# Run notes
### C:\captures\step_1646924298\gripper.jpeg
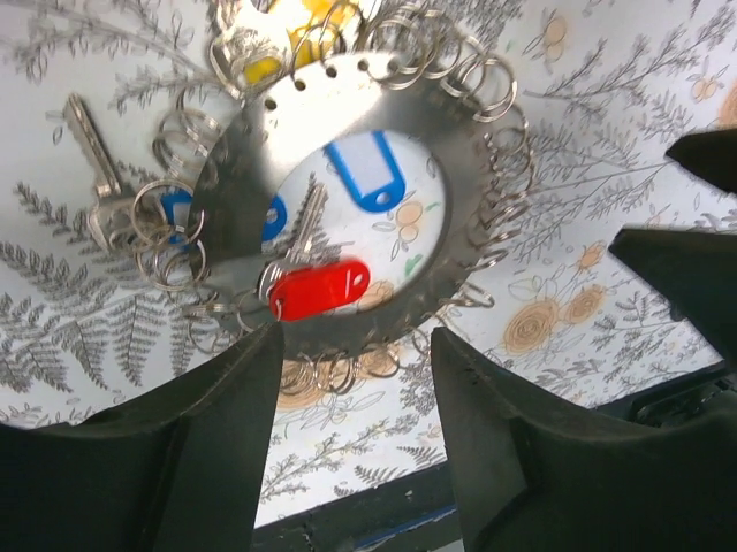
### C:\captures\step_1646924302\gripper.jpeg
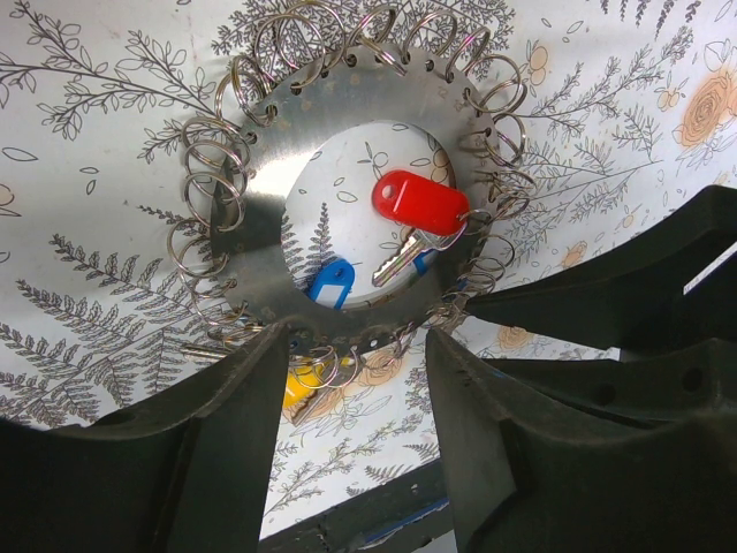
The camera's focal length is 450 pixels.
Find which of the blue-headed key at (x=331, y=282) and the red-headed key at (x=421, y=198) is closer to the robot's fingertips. The blue-headed key.
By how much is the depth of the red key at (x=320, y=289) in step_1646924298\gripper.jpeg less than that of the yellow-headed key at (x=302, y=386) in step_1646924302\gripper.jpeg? 3.6 centimetres.
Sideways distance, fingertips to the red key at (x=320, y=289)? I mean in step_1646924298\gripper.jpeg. 1.5 centimetres left.
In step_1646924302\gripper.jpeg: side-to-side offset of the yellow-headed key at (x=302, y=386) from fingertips 2.8 centimetres left.
